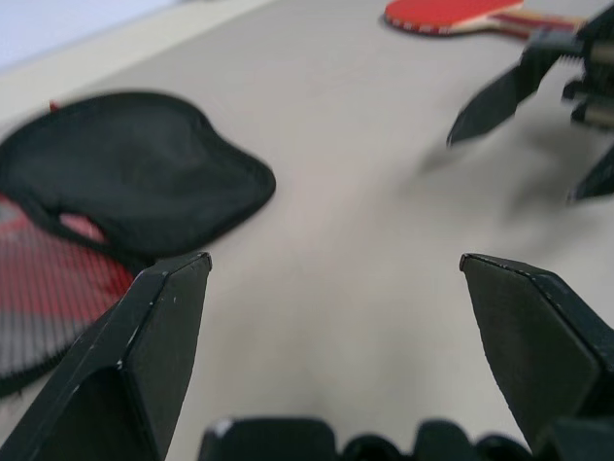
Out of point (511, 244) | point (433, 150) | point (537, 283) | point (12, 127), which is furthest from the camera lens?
point (12, 127)

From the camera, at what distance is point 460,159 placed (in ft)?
0.838

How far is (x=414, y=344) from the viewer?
0.161m

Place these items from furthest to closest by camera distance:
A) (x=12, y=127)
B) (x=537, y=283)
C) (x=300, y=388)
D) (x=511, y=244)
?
(x=12, y=127), (x=511, y=244), (x=300, y=388), (x=537, y=283)

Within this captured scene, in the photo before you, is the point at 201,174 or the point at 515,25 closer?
the point at 201,174

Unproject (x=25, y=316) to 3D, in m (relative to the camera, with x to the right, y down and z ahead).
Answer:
(-0.143, 0.044, 0.191)

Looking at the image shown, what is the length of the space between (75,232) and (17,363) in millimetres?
83

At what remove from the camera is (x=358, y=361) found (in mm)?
162

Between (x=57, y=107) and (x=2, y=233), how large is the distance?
0.593ft

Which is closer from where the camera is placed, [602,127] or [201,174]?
[602,127]

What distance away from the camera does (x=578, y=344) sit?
6.2 centimetres

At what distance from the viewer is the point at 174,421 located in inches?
2.90

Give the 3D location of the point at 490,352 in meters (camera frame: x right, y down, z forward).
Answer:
(0.043, 0.029, 0.089)

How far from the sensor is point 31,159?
309 millimetres

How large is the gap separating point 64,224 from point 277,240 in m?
0.136

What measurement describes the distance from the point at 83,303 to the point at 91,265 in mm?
26

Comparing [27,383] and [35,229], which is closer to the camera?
[27,383]

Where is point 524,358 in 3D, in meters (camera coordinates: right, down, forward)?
(0.043, 0.026, 0.076)

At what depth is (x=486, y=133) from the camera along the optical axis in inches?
8.77

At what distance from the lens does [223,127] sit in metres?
0.313

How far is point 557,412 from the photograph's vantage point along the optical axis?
0.217 feet

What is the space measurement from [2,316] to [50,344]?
0.040 metres

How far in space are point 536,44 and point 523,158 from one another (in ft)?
0.235
